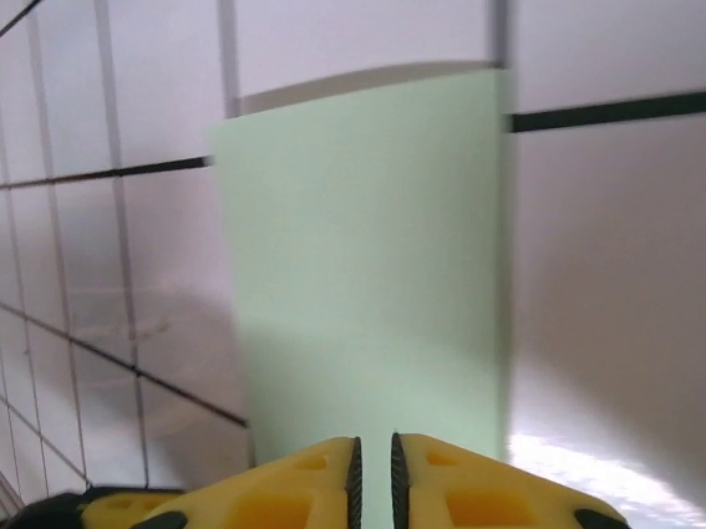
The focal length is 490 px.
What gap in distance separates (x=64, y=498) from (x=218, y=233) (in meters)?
0.124

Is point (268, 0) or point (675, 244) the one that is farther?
point (268, 0)

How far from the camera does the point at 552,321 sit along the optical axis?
10.3 cm

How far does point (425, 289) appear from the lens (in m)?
0.125

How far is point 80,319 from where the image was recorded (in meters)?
0.303

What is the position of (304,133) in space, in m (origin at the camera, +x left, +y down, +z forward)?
(0.014, -0.039, 0.149)

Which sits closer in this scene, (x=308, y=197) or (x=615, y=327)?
(x=615, y=327)

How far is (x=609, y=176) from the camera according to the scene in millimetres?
93

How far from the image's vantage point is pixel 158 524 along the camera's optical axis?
61 mm

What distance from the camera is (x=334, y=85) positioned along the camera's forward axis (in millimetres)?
139

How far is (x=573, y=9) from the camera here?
9.4 cm

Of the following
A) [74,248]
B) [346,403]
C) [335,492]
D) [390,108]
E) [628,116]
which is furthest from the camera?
[74,248]

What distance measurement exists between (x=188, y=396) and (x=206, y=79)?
133 mm

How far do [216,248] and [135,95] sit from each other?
0.284 ft

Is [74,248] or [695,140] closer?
[695,140]

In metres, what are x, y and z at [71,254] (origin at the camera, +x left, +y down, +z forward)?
(0.170, -0.006, 0.301)

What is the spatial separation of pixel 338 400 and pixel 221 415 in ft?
0.238

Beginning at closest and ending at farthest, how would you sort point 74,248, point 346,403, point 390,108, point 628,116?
point 628,116 < point 390,108 < point 346,403 < point 74,248

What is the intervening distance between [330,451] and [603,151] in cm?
7.5

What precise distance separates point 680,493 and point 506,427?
36 mm

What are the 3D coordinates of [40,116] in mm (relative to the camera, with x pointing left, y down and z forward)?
(193, -91, 309)

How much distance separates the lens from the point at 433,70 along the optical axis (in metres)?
0.117

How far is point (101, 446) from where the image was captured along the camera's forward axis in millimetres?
307
